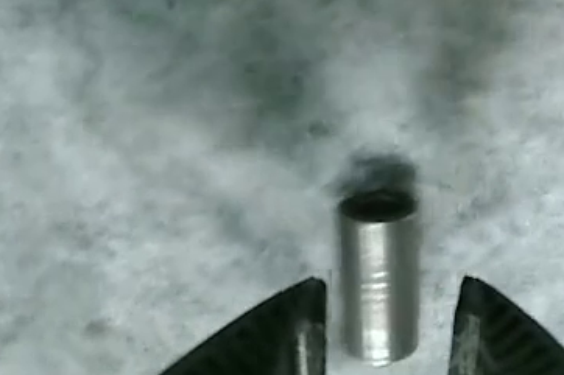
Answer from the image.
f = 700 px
The short steel sleeve has a width of 1.8cm.
At its longest, the short steel sleeve measures roughly 3.8cm.
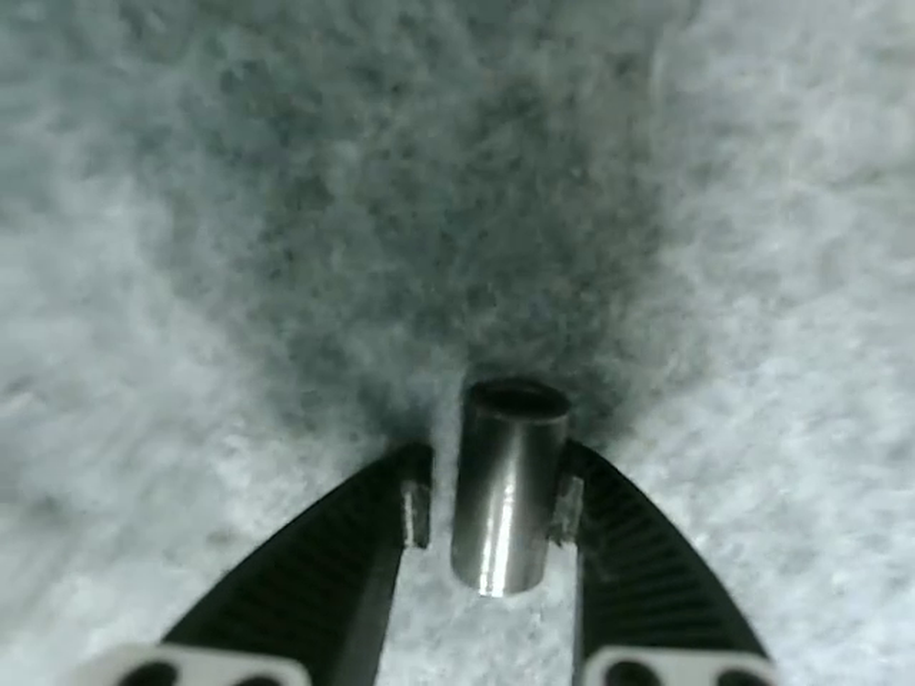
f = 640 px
The sleeve has a width of 1.7cm.
At its longest, the sleeve measures roughly 3.7cm.
